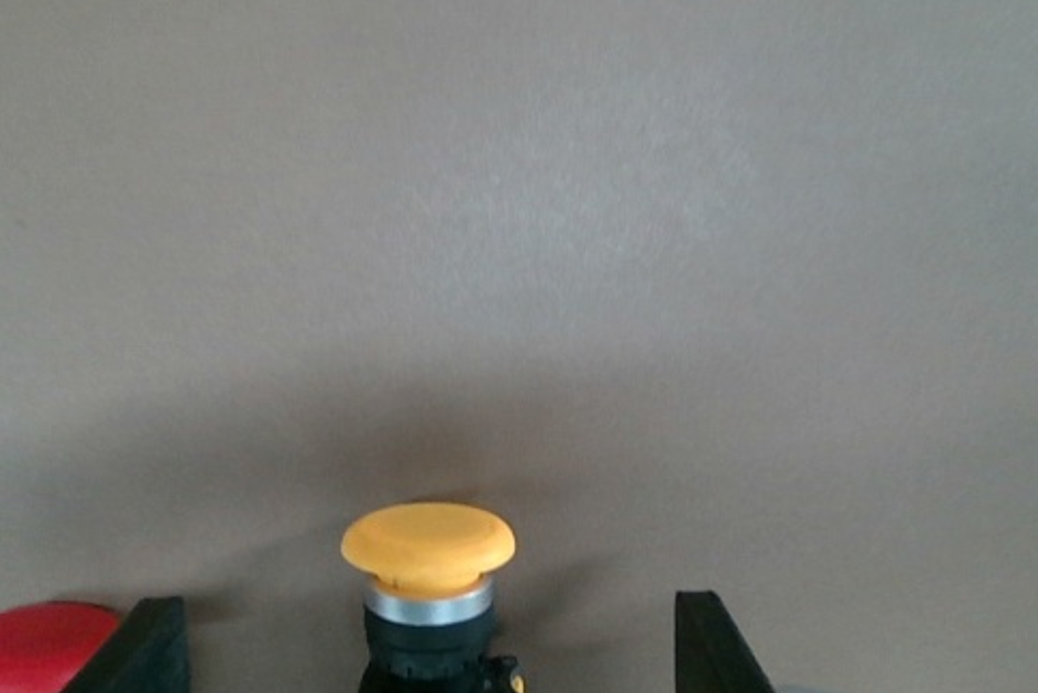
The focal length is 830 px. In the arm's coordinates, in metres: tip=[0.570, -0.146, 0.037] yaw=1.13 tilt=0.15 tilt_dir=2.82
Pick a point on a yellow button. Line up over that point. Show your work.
Yellow button: pixel (427, 546)
Spot straight below the gripper: (438, 577)
Gap right in the image ~ -0.002 m
Gap up in the image ~ 0.007 m
Image right, in the arm's axes = (cos(yaw), sin(yaw)) = (cos(1.13), sin(1.13)) = (0.427, 0.904)
Image up, in the arm's axes = (-sin(yaw), cos(yaw)) = (-0.904, 0.427)
Move = gap right * image right + gap up * image up = -0.002 * (0.427, 0.904) + 0.007 * (-0.904, 0.427) = (-0.007, 0.001) m
New position = tip + move = (0.570, -0.146) + (-0.007, 0.001) = (0.563, -0.145) m
Length of the move = sqrt((-0.007)**2 + 0.001**2) = 0.007 m
Lined up to begin with (within 0.02 m)? 0.007 < 0.02, so yes
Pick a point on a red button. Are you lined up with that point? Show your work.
Red button: pixel (20, 651)
Spot straight below the gripper: (438, 577)
Gap right in the image ~ -0.098 m
Gap up in the image ~ -0.017 m
Image right, in the arm's axes = (cos(yaw), sin(yaw)) = (cos(1.13), sin(1.13)) = (0.427, 0.904)
Image up, in the arm's axes = (-sin(yaw), cos(yaw)) = (-0.904, 0.427)
Move = gap right * image right + gap up * image up = -0.098 * (0.427, 0.904) + (-0.017) * (-0.904, 0.427) = (-0.026, -0.096) m
New position = tip + move = (0.570, -0.146) + (-0.026, -0.096) = (0.544, -0.242) m
Length of the move = sqrt((-0.026)**2 + (-0.096)**2) = 0.099 m
Lined up (within 0.02 m)? 0.099 >= 0.02, so no
